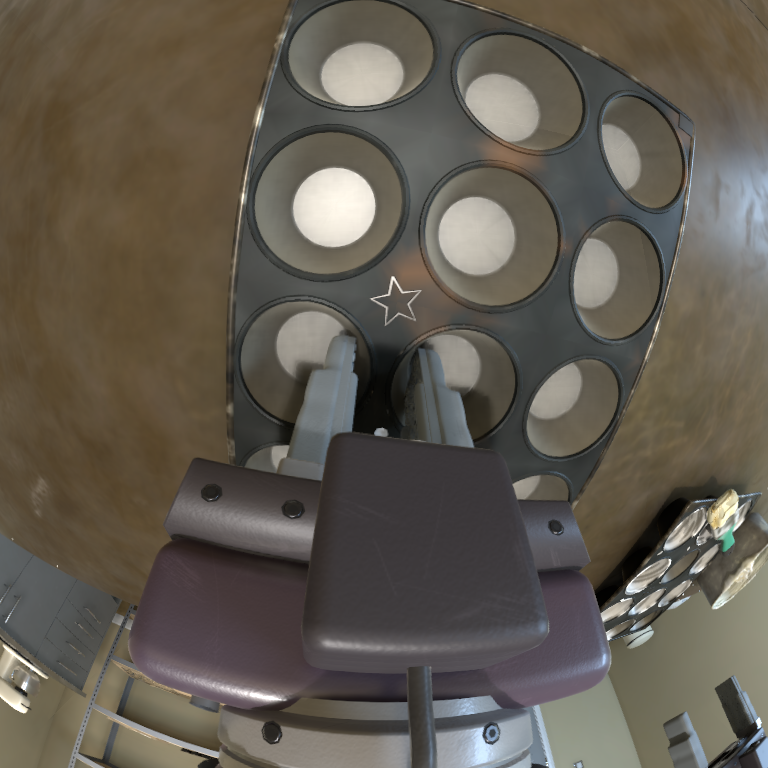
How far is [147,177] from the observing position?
0.420 feet

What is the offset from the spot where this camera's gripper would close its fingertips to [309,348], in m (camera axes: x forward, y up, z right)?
(0.013, 0.011, -0.036)

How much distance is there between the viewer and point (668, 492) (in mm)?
236

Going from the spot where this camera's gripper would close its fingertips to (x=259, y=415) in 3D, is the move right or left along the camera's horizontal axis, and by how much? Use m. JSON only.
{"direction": "left", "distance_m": 0.057}

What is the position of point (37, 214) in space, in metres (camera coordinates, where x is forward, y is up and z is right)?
(0.123, 0.111, -0.226)

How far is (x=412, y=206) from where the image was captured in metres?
0.119

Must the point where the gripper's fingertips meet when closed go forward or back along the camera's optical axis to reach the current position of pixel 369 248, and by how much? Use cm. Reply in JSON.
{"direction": "back", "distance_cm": 2.2}

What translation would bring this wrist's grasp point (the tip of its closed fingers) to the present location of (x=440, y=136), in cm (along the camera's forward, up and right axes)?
(-5.1, 8.7, 2.3)

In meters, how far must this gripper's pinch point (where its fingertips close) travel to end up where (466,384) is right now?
0.052

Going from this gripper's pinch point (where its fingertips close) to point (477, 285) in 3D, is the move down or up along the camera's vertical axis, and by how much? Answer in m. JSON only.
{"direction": "up", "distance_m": 0.038}

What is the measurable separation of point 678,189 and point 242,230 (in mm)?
211

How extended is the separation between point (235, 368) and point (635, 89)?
23.5 centimetres

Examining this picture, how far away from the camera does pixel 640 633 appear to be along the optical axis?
1641mm

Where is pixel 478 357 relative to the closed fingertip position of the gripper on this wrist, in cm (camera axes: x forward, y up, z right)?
(1.7, 0.6, 5.0)

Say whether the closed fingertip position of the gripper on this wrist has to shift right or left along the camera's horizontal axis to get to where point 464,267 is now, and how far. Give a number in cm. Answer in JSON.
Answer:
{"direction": "right", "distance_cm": 4.0}

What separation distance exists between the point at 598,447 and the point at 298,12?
263mm

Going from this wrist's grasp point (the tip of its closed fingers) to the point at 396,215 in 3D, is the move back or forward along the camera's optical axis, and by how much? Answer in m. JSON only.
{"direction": "back", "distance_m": 0.033}

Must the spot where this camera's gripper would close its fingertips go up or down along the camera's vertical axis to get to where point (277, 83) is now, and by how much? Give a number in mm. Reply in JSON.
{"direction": "up", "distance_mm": 110}

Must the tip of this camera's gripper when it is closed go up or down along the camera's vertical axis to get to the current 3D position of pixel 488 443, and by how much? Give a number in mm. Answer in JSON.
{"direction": "down", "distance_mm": 37}

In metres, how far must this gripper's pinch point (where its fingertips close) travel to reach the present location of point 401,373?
0.012
